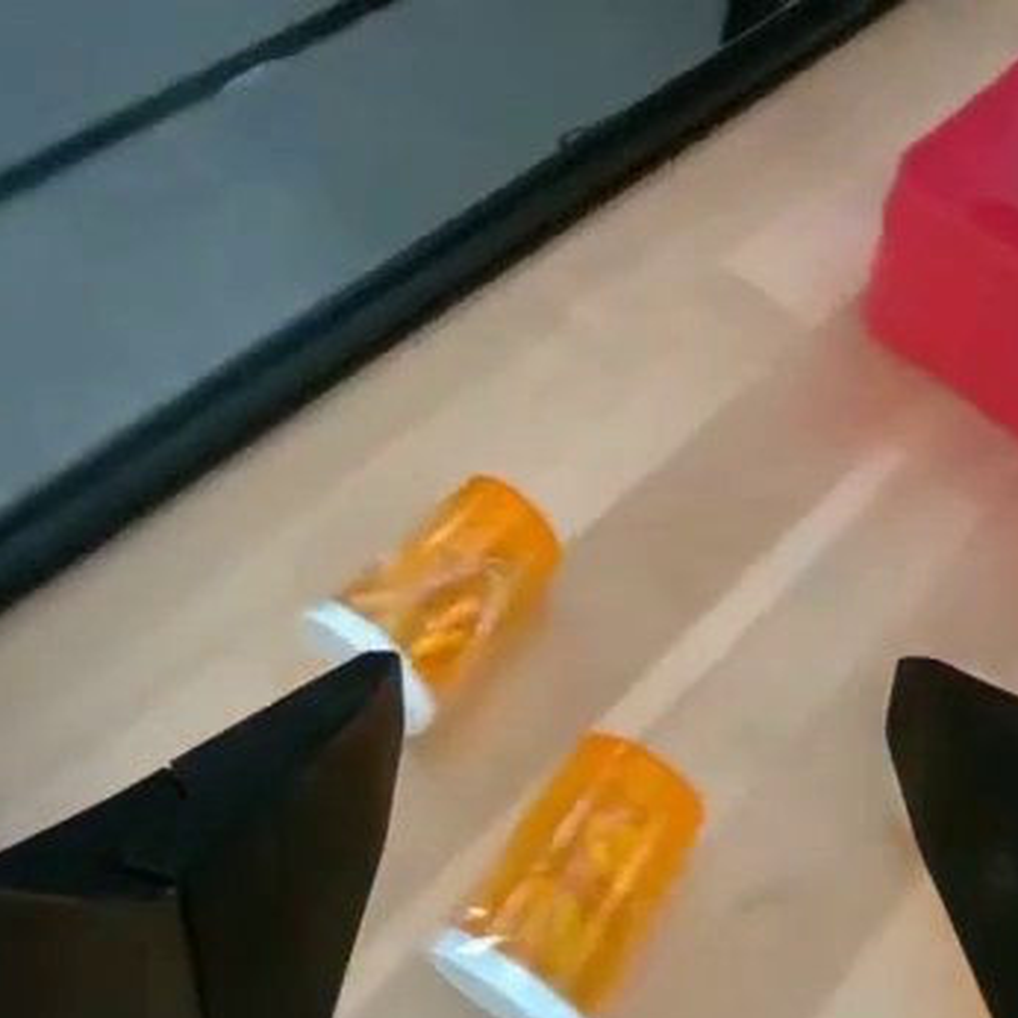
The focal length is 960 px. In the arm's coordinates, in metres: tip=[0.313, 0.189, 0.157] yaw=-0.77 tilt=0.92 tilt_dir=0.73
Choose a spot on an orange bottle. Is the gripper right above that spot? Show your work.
Orange bottle: pixel (542, 940)
Spot straight below the gripper: (551, 925)
Offset right in the picture: about -0.002 m
Offset up in the picture: about -0.004 m
Picture right, in the arm's axes = (cos(yaw), sin(yaw)) = (cos(-0.77), sin(-0.77)) = (0.718, -0.696)
Picture up, in the arm's axes = (-sin(yaw), cos(yaw)) = (0.696, 0.718)
Move = offset right * picture right + offset up * picture up = -0.002 * (0.718, -0.696) + (-0.004) * (0.696, 0.718) = (-0.004, -0.001) m
Target = tip + move = (0.313, 0.189) + (-0.004, -0.001) = (0.309, 0.188) m
Distance to move = sqrt((-0.004)^2 + (-0.001)^2) = 0.004 m
Lined up (within 0.02 m)? 0.004 < 0.02, so yes
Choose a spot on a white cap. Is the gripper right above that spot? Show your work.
White cap: pixel (483, 972)
Spot straight below the gripper: (551, 925)
Offset right in the picture: about -0.015 m
Offset up in the picture: about -0.010 m
Picture right, in the arm's axes = (cos(yaw), sin(yaw)) = (cos(-0.77), sin(-0.77)) = (0.718, -0.696)
Picture up, in the arm's axes = (-sin(yaw), cos(yaw)) = (0.696, 0.718)
Move = offset right * picture right + offset up * picture up = -0.015 * (0.718, -0.696) + (-0.010) * (0.696, 0.718) = (-0.018, 0.003) m
Target = tip + move = (0.313, 0.189) + (-0.018, 0.003) = (0.295, 0.192) m
Distance to move = sqrt((-0.018)^2 + 0.003^2) = 0.018 m
Lined up (within 0.02 m)? 0.018 < 0.02, so yes
